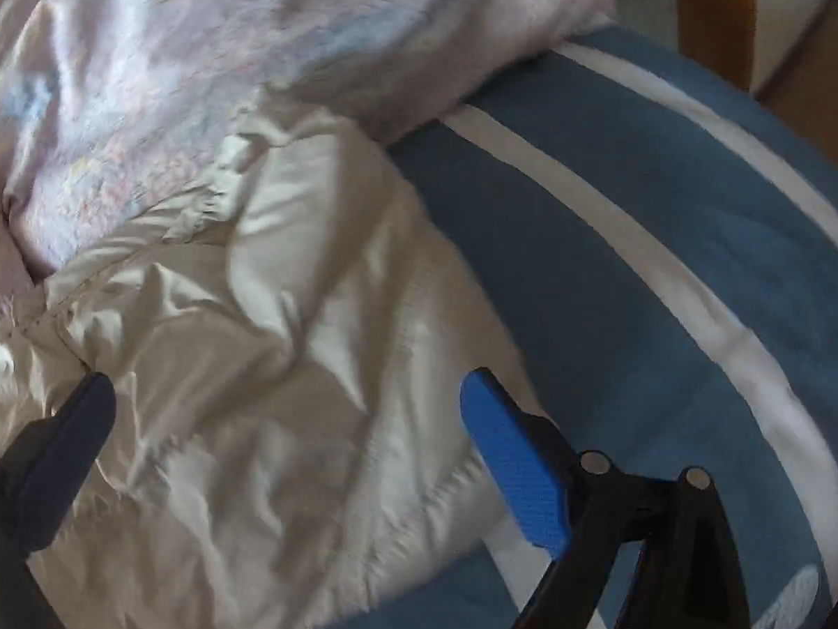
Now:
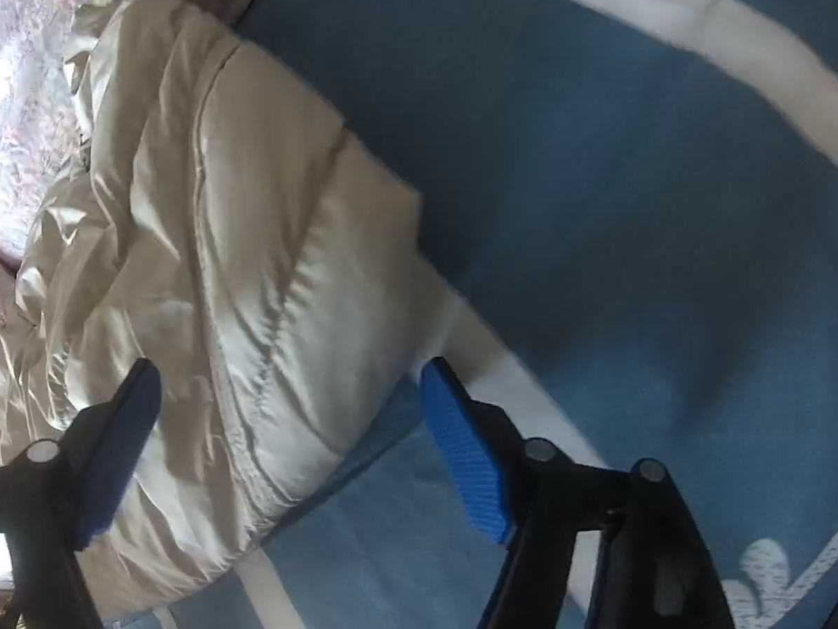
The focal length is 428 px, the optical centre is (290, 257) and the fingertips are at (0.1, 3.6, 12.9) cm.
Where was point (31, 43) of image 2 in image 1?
[193, 82]
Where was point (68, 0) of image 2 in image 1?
[252, 65]
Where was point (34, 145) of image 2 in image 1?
[132, 173]
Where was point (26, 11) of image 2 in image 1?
[206, 48]
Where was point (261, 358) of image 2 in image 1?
[420, 506]
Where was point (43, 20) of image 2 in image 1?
[219, 68]
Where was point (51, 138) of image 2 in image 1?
[155, 177]
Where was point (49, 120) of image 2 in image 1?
[162, 160]
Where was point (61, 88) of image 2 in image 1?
[193, 140]
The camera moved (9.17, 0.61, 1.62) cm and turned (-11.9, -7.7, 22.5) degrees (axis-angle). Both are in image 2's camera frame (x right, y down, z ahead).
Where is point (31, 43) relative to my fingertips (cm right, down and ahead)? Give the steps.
Same point in image 1: (193, 82)
Lens distortion: too large to triangulate
Depth ≈ 21.6 cm
Right of the camera ≈ -16.9 cm
Down from the camera ≈ -14.0 cm
From the fingertips = (right, down, depth) - fingertips = (-16.9, -14.0, 21.6) - (0.1, 3.6, 12.9) = (-17.0, -17.6, 8.7) cm
If I closed now, would that point be between the fingertips? no
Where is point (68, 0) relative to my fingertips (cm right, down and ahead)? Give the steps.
Same point in image 1: (252, 65)
Lens distortion: too large to triangulate
Depth ≈ 20.6 cm
Right of the camera ≈ -13.9 cm
Down from the camera ≈ -16.1 cm
From the fingertips = (right, down, depth) - fingertips = (-13.9, -16.1, 20.6) - (0.1, 3.6, 12.9) = (-14.0, -19.7, 7.7) cm
If I closed now, would that point be between the fingertips? no
